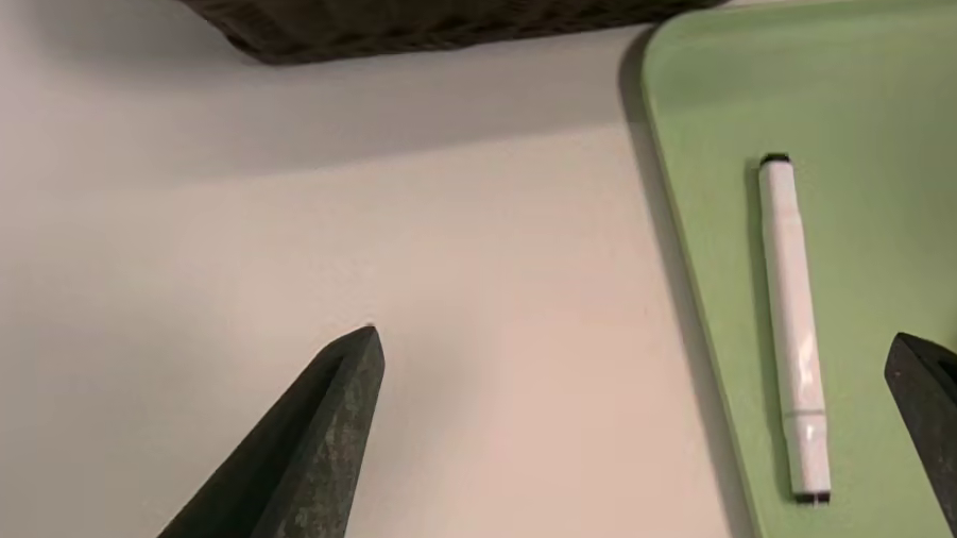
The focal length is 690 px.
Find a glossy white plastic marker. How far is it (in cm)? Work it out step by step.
Pixel: (781, 221)
Edges: (772, 154), (814, 504)
Apparent span = sqrt((814 - 772)^2 + (504 - 154)^2) = 353 px
Actual span ≈ 15.2 cm
Depth = focal length * actual span / apparent span = 690 * 15.2 / 353 = 29.7 cm
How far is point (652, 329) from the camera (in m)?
0.296
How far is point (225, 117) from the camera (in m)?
0.292
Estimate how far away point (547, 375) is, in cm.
28.6
